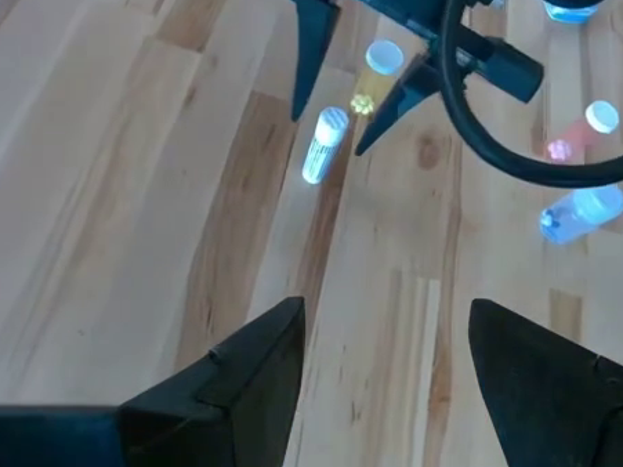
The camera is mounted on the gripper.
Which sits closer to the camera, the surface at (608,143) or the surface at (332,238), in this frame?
the surface at (332,238)
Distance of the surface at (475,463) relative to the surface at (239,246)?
21.6 centimetres
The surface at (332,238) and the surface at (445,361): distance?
11.9 centimetres
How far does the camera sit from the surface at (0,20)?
34.4 centimetres
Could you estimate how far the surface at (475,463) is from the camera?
28.5 centimetres
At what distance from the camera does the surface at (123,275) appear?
29.3 centimetres
